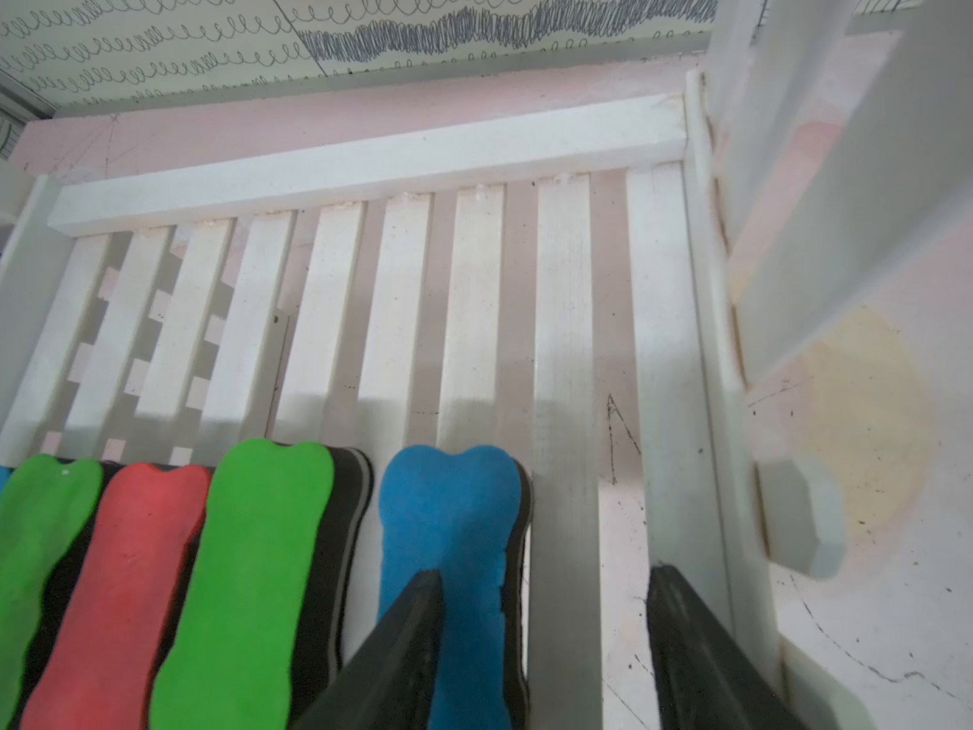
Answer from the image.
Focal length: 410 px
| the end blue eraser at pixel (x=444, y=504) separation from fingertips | 3 cm |
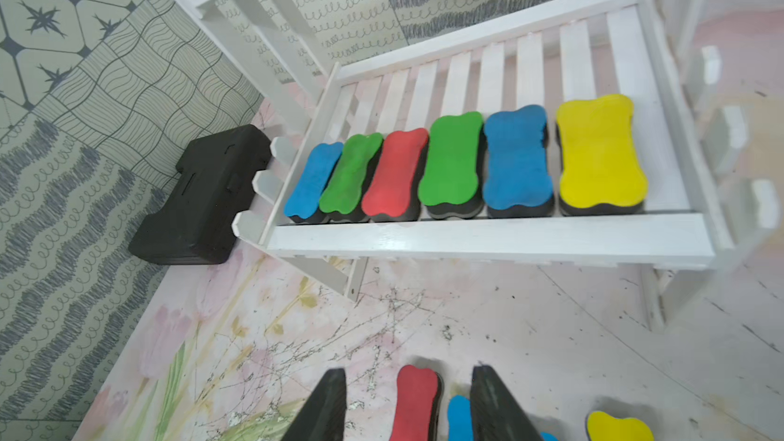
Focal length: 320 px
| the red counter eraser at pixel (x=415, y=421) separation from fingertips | 21 cm |
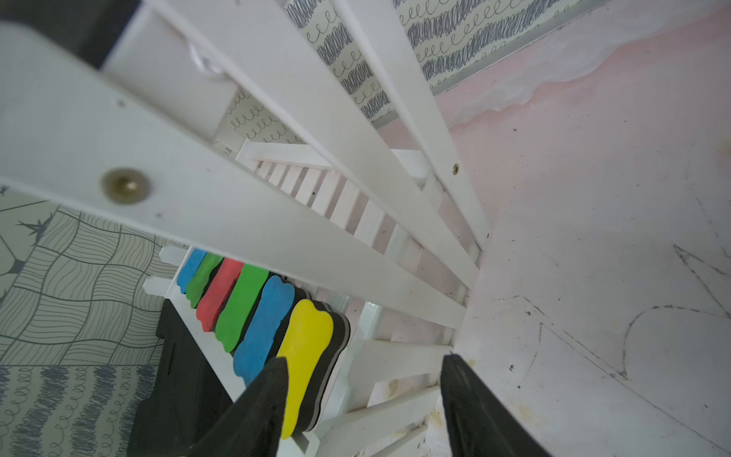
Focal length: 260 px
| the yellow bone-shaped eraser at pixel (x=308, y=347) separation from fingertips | 8 cm |
